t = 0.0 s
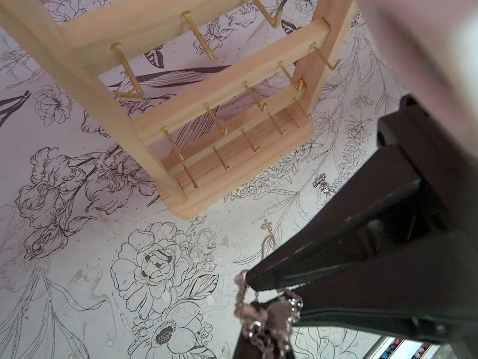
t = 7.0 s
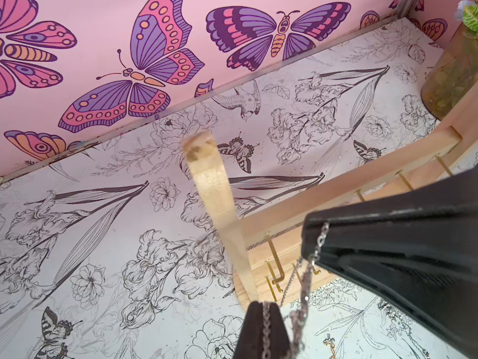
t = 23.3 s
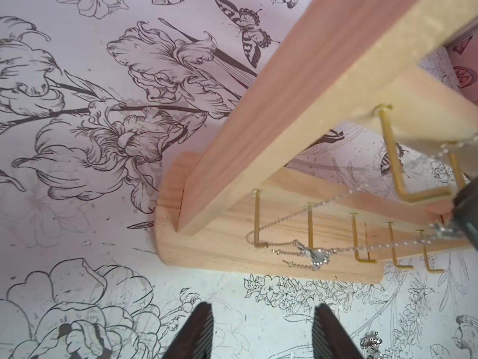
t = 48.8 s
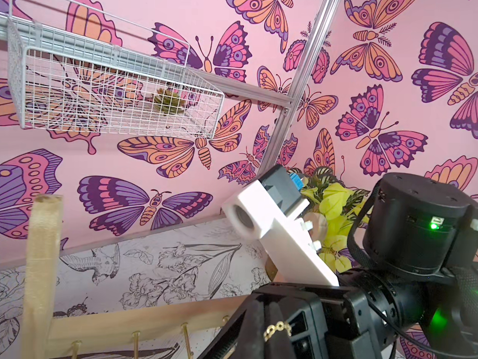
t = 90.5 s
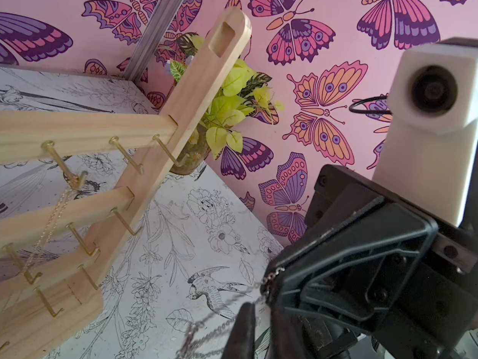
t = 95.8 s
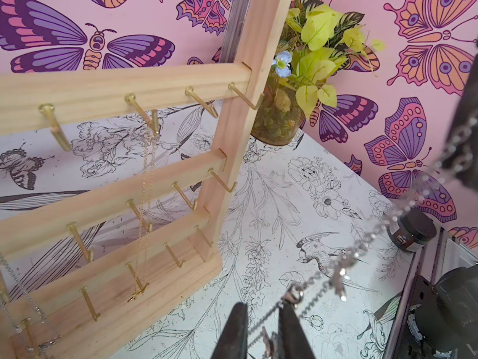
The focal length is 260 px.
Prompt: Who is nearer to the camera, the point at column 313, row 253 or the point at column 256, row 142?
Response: The point at column 313, row 253

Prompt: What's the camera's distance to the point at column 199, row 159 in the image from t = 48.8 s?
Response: 29.1 inches

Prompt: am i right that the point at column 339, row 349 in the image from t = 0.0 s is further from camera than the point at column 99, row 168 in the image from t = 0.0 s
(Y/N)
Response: N

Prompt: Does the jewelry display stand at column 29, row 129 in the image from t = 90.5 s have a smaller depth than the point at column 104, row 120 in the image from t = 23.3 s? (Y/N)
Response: Y

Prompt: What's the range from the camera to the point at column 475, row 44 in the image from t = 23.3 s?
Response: 22.1 inches

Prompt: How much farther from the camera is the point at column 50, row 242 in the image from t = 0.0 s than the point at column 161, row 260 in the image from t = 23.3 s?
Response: 6.7 inches

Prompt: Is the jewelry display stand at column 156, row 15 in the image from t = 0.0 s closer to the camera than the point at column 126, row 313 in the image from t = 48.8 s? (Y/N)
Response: Y

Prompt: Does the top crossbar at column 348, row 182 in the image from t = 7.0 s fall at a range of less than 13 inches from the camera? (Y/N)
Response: Y

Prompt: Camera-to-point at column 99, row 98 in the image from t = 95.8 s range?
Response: 6.0 inches

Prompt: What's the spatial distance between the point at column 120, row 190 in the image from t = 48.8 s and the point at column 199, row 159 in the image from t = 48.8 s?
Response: 8.2 inches

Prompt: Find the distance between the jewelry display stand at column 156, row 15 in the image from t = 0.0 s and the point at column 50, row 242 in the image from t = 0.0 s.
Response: 13.7 inches

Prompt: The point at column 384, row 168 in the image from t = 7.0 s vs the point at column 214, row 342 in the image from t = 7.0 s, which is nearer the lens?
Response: The point at column 384, row 168 in the image from t = 7.0 s

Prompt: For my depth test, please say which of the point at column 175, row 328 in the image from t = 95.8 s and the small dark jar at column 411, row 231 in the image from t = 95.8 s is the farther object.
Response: The small dark jar at column 411, row 231 in the image from t = 95.8 s

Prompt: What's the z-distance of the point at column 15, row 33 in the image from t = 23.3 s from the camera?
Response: 8.2 inches

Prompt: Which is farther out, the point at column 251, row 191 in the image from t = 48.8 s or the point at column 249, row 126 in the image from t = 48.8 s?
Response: The point at column 249, row 126 in the image from t = 48.8 s

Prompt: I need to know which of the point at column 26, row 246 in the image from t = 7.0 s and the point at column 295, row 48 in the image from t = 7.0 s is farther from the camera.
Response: The point at column 295, row 48 in the image from t = 7.0 s

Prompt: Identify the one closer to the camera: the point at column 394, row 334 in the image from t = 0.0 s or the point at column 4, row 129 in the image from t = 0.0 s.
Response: The point at column 394, row 334 in the image from t = 0.0 s

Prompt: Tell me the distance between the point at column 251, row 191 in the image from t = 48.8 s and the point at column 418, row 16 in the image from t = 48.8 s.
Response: 27.4 inches

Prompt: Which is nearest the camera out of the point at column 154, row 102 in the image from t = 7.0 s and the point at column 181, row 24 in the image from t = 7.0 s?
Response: The point at column 181, row 24 in the image from t = 7.0 s

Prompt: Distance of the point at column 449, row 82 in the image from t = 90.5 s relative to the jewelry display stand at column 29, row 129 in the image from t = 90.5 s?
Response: 8.1 inches

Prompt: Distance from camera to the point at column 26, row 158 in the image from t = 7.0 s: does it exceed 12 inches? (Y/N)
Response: Y

